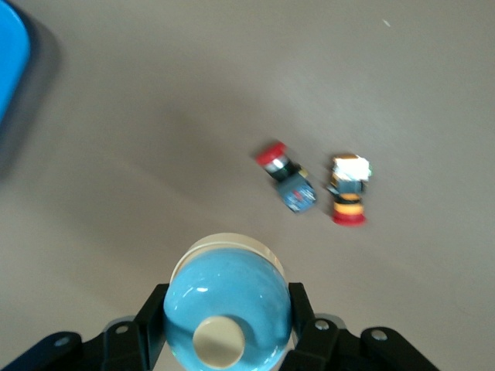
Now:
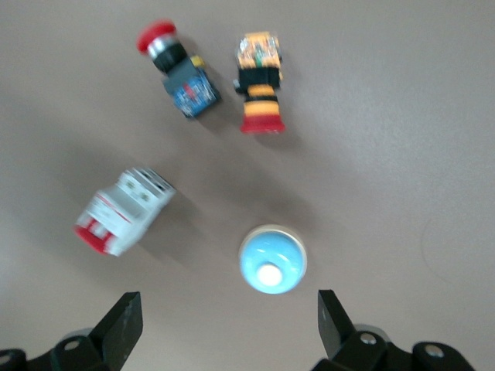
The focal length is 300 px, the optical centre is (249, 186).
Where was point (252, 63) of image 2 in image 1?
[347, 178]
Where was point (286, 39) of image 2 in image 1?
[366, 154]
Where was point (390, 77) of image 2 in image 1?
[438, 183]
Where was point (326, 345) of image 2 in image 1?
on the gripper
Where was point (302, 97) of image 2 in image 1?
[373, 193]
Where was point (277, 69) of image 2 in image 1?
[364, 182]
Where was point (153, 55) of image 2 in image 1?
[271, 169]
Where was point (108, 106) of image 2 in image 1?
[219, 194]
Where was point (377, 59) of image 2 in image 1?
[430, 171]
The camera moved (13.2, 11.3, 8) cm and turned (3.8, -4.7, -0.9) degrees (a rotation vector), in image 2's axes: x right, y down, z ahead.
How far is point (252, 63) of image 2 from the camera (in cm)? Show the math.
In image 1: (347, 178)
Lens distortion: small
Without the rotation = (347, 178) rotated by (-3.8, 4.7, 0.9) degrees = (375, 200)
Shift in y = 200 - 63 = 137 px
Pixels from centre = 200 - 186 = 14 px
Depth = (focal length · move down - pixels from centre · move ahead) / shift = (300 · 11.3 - 14 · 8) / 137 = (3390 - 112) / 137 = 3278 / 137 = 23.9 cm
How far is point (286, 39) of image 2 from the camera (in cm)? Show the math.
In image 1: (366, 154)
Lens distortion: small
Without the rotation = (366, 154) rotated by (-3.8, 4.7, 0.9) degrees = (395, 175)
Shift in y = 175 - 39 = 136 px
Pixels from centre = 175 - 186 = -11 px
Depth = (focal length · move down - pixels from centre · move ahead) / shift = (300 · 11.3 - (-11) · 8) / 136 = (3390 - (-88)) / 136 = 3478 / 136 = 25.6 cm
